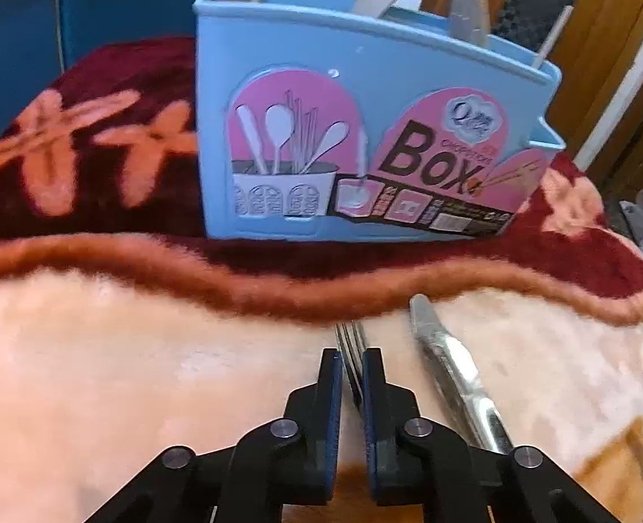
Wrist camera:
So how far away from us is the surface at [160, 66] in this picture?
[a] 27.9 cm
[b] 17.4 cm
[a]
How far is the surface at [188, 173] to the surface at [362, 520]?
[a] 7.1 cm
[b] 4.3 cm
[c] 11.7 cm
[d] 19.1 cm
[d]
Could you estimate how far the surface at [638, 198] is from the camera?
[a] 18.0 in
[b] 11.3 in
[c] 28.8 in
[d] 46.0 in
[a]
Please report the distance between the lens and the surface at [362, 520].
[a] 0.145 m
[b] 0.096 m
[b]
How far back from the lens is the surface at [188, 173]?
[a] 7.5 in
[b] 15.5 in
[a]
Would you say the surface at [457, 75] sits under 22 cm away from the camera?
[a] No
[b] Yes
[b]
